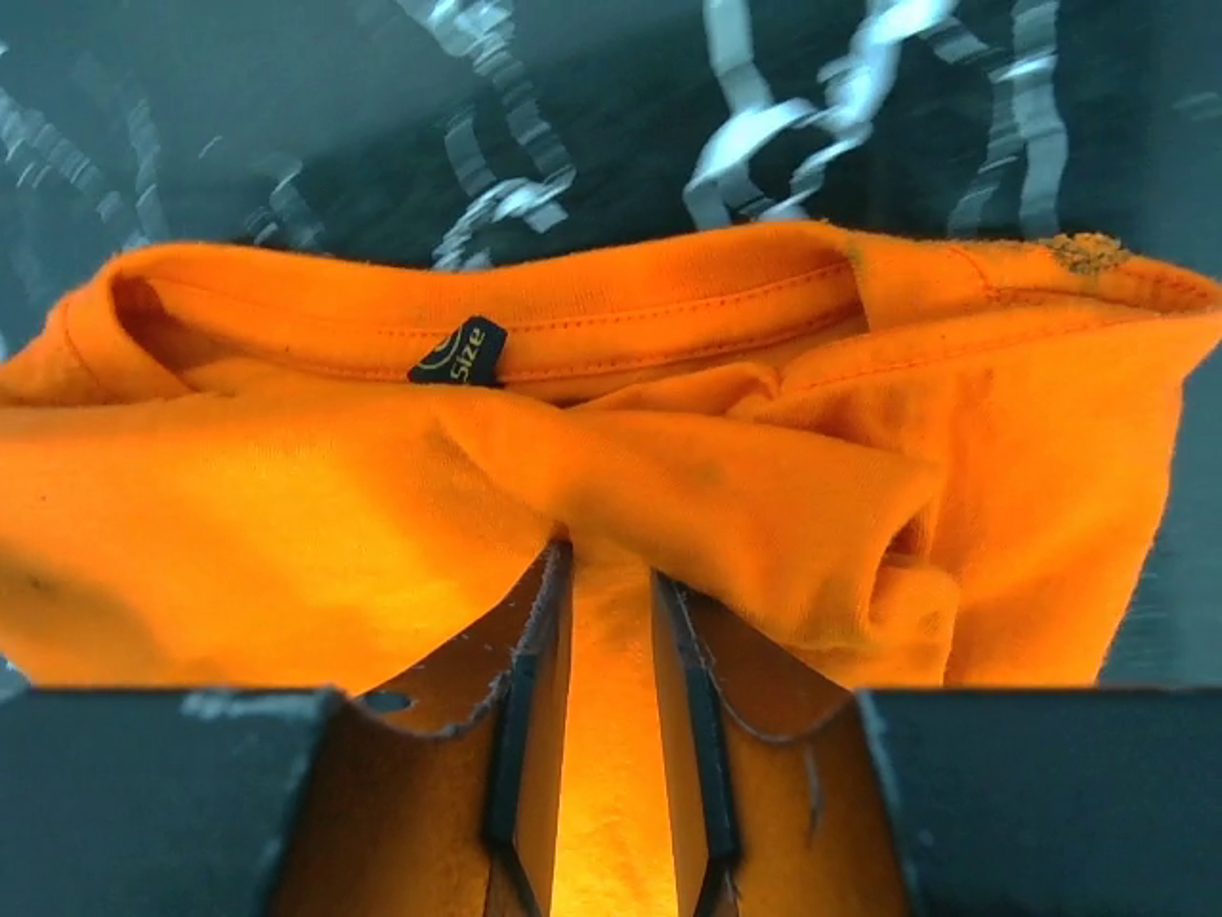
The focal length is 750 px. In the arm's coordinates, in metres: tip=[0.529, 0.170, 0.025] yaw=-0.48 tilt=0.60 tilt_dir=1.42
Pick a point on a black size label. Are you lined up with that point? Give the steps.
Black size label: pixel (464, 358)
Spot straight below the gripper: (609, 564)
Gap right in the image: about -0.024 m
Gap up in the image: about 0.042 m
Image right, in the arm's axes = (cos(yaw), sin(yaw)) = (cos(-0.48), sin(-0.48)) = (0.887, -0.462)
Image up, in the arm's axes = (-sin(yaw), cos(yaw)) = (0.462, 0.887)
Move = gap right * image right + gap up * image up = -0.024 * (0.887, -0.462) + 0.042 * (0.462, 0.887) = (-0.002, 0.048) m
Target = tip + move = (0.529, 0.170) + (-0.002, 0.048) = (0.527, 0.218) m
Distance to move = sqrt((-0.002)^2 + 0.048^2) = 0.048 m
Lined up (within 0.02 m)? 0.048 >= 0.02, so no
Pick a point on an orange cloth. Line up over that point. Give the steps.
Orange cloth: pixel (892, 447)
Spot straight below the gripper: (609, 564)
Gap right in the image: about 0.050 m
Gap up in the image: about 0.030 m
Image right, in the arm's axes = (cos(yaw), sin(yaw)) = (cos(-0.48), sin(-0.48)) = (0.887, -0.462)
Image up, in the arm's axes = (-sin(yaw), cos(yaw)) = (0.462, 0.887)
Move = gap right * image right + gap up * image up = 0.050 * (0.887, -0.462) + 0.030 * (0.462, 0.887) = (0.058, 0.004) m
Target = tip + move = (0.529, 0.170) + (0.058, 0.004) = (0.587, 0.174) m
Distance to move = sqrt(0.058^2 + 0.004^2) = 0.058 m
Already lined up (within 0.02 m)? 0.058 >= 0.02, so no
